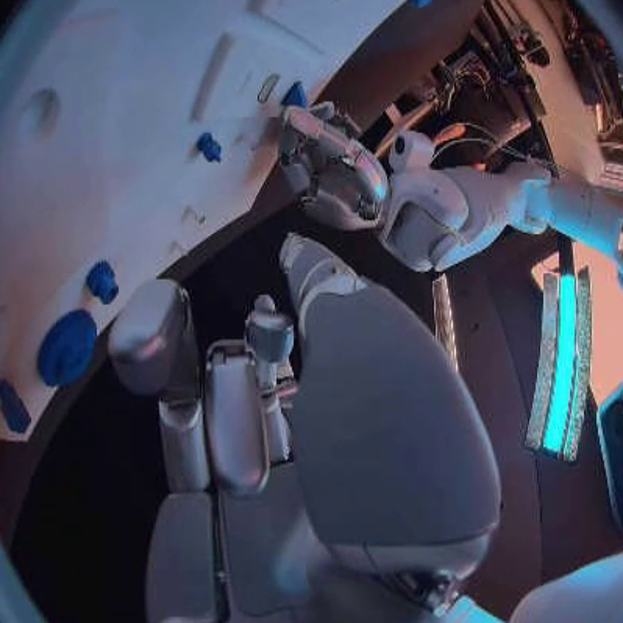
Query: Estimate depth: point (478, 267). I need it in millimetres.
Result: 2066 millimetres
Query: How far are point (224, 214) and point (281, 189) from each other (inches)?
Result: 7 inches
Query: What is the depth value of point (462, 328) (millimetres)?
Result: 1859 millimetres
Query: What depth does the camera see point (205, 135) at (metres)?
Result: 0.13 metres
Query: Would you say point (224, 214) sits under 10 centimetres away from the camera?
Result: no
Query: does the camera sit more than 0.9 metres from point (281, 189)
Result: no
